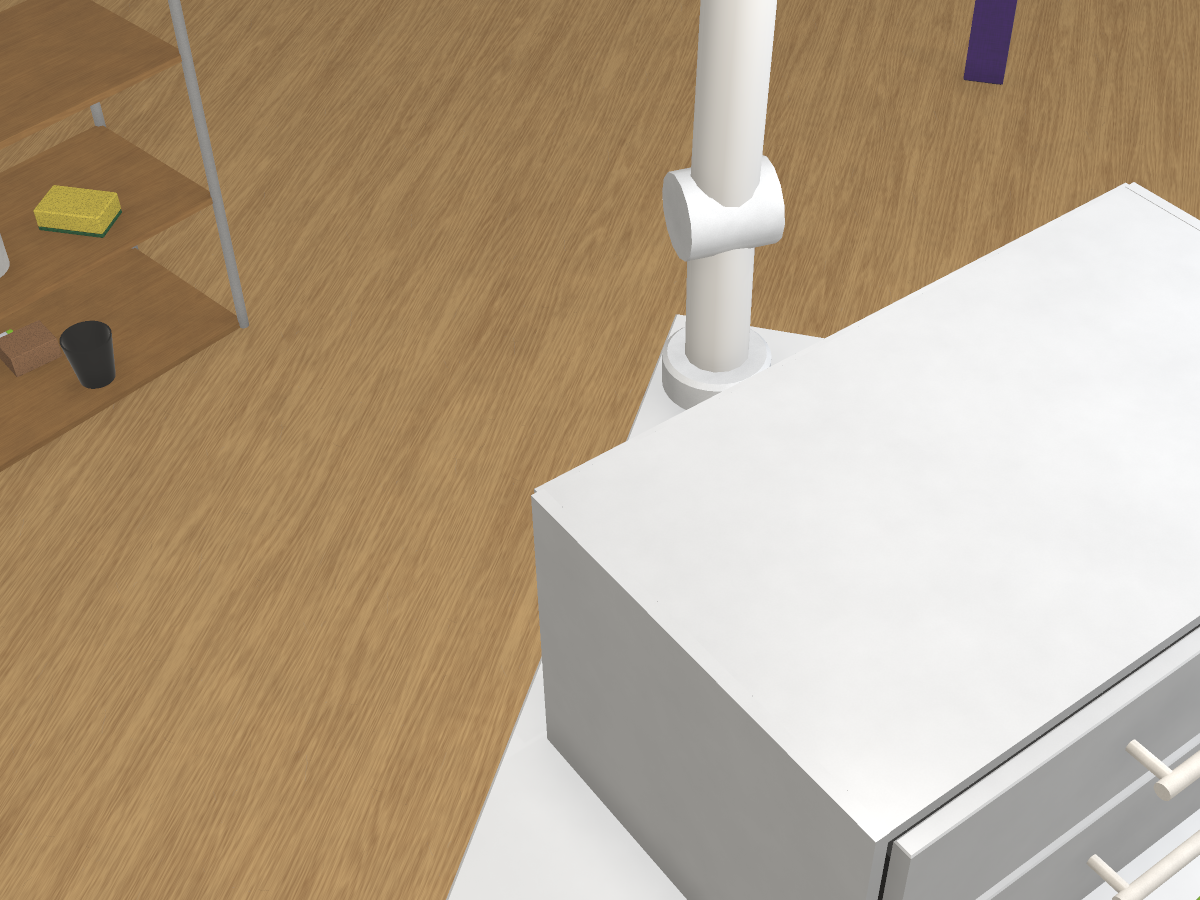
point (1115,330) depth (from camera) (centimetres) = 104
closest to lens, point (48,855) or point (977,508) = point (977,508)
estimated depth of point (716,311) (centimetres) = 128
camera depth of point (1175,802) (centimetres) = 100
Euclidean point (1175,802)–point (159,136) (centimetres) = 248
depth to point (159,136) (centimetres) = 304
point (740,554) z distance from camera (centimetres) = 91
